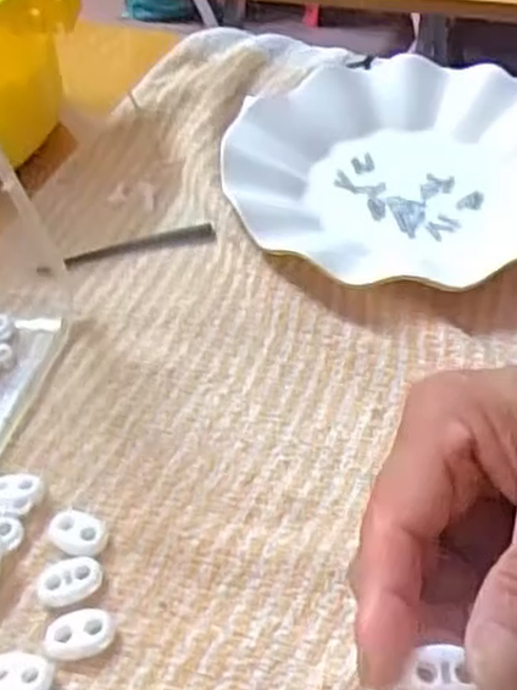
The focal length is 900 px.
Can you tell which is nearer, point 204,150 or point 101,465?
point 101,465

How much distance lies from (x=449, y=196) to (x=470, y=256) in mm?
45

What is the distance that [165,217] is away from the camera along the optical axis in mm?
462

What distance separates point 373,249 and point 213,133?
127 mm

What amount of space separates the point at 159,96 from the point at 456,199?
193mm

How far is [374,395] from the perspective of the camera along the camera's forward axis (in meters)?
0.370

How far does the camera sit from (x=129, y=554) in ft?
1.092

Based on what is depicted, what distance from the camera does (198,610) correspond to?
31.5 cm

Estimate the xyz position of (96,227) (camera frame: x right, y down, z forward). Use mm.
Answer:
(-82, -60, 460)

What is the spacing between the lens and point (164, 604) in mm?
318

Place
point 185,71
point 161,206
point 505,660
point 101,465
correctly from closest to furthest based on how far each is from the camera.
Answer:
point 505,660, point 101,465, point 161,206, point 185,71

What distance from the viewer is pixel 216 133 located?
1.633ft

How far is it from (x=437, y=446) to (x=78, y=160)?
0.310 m

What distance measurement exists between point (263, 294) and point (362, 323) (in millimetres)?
48

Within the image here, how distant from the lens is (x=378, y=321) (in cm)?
39.3

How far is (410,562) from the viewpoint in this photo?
0.806 ft

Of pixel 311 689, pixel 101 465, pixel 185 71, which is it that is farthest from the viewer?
pixel 185 71

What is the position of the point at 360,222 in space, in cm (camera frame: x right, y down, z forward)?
(5.1, -6.1, 44.1)

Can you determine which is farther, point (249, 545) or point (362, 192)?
point (362, 192)

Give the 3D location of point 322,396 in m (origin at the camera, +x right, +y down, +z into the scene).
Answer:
(0.027, 0.021, 0.373)

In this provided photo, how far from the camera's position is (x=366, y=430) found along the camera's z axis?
1.175ft

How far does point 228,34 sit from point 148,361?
27.8 centimetres

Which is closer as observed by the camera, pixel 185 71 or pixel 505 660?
pixel 505 660
